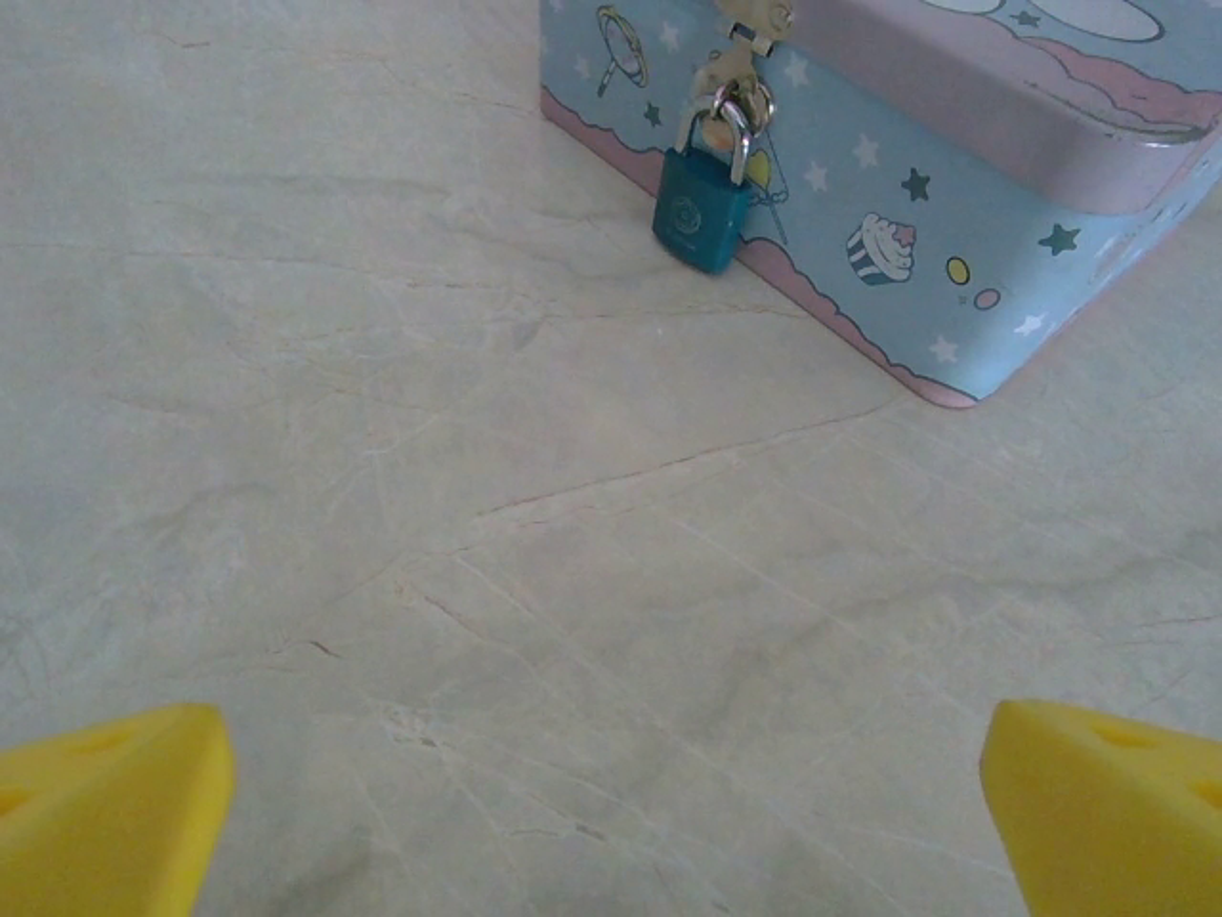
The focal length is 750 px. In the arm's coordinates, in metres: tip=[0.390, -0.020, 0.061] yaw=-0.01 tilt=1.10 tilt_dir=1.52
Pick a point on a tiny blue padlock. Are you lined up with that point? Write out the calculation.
Tiny blue padlock: pixel (701, 191)
Spot straight below the gripper: (587, 819)
Gap right in the picture ≈ 0.027 m
Gap up in the picture ≈ 0.138 m
Picture right, in the arm's axes = (cos(yaw), sin(yaw)) = (cos(-0.01), sin(-0.01)) = (1.000, -0.010)
Picture up, in the arm's axes = (-sin(yaw), cos(yaw)) = (0.010, 1.000)
Move = gap right × picture right + gap up × picture up = 0.027 × (1.000, -0.010) + 0.138 × (0.010, 1.000) = (0.028, 0.138) m
New position = tip + move = (0.390, -0.020) + (0.028, 0.138) = (0.418, 0.118) m
Distance to move = √(0.028² + 0.138²) = 0.141 m
Lined up (within 0.02 m)? 0.141 ≥ 0.02, so no
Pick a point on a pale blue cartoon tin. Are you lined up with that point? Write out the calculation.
Pale blue cartoon tin: pixel (965, 167)
Spot straight below the gripper: (587, 819)
Gap right in the picture ≈ 0.069 m
Gap up in the picture ≈ 0.103 m
Picture right, in the arm's axes = (cos(yaw), sin(yaw)) = (cos(-0.01), sin(-0.01)) = (1.000, -0.010)
Picture up, in the arm's axes = (-sin(yaw), cos(yaw)) = (0.010, 1.000)
Move = gap right × picture right + gap up × picture up = 0.069 × (1.000, -0.010) + 0.103 × (0.010, 1.000) = (0.070, 0.102) m
New position = tip + move = (0.390, -0.020) + (0.070, 0.102) = (0.460, 0.082) m
Distance to move = √(0.070² + 0.102²) = 0.124 m
Lined up (within 0.02 m)? 0.124 ≥ 0.02, so no
